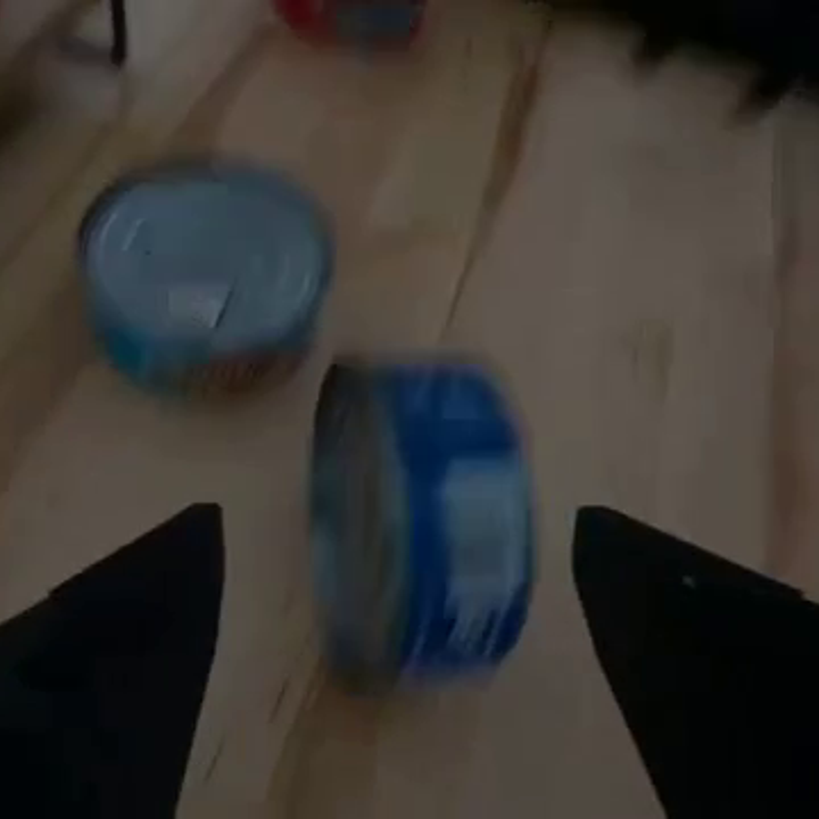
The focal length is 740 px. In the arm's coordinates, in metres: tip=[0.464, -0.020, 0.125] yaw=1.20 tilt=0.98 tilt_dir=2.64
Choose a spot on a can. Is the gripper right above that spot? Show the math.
Can: pixel (428, 547)
Going straight down, the gripper lands at: (298, 730)
Error right in the picture ~ 0.017 m
Error up in the picture ~ 0.020 m
Picture right, in the arm's axes = (cos(yaw), sin(yaw)) = (cos(1.20), sin(1.20)) = (0.362, 0.932)
Picture up, in the arm's axes = (-sin(yaw), cos(yaw)) = (-0.932, 0.362)
Move = error right * picture right + error up * picture up = 0.017 * (0.362, 0.932) + 0.020 * (-0.932, 0.362) = (-0.012, 0.023) m
New position = tip + move = (0.464, -0.020) + (-0.012, 0.023) = (0.452, 0.003) m
Length of the move = sqrt((-0.012)**2 + 0.023**2) = 0.026 m
Lined up (within 0.02 m)? 0.026 >= 0.02, so no
